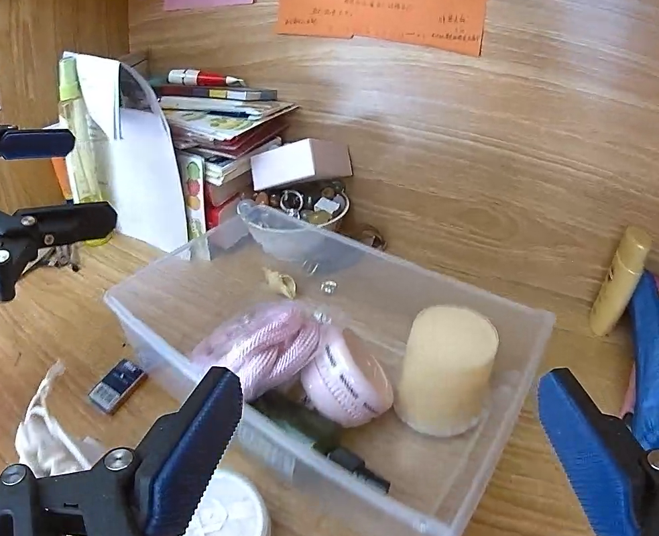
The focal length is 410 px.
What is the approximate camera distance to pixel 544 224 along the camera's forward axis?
34.7 cm

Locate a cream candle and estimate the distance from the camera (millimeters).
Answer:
[445,369], 219 millimeters

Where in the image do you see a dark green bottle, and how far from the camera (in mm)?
(321, 433), 218 mm

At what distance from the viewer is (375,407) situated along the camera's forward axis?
228 millimetres

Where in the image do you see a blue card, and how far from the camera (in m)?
(116, 386), 0.275 m

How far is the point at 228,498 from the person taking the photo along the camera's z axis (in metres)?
0.192

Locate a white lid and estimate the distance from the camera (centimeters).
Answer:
(220, 524), 18.0 centimeters

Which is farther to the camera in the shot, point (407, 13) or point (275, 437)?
point (407, 13)

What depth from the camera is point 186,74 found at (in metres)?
0.406

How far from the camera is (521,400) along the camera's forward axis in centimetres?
18.4

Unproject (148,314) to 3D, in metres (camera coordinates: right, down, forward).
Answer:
(-0.137, 0.035, 0.289)

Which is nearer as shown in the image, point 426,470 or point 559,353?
point 426,470

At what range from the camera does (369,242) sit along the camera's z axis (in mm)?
428

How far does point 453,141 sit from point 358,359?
0.749ft

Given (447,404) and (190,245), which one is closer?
(447,404)

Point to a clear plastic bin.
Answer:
(427, 519)

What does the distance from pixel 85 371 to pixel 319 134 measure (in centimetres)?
31.9

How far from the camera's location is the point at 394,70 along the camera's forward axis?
0.346m

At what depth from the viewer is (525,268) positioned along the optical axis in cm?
37.7

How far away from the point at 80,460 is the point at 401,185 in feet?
1.166

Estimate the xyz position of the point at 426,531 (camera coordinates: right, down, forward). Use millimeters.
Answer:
(35, 104, 137)

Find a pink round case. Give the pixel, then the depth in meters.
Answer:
(348,376), 0.222 meters

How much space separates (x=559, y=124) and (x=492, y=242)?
0.440 ft
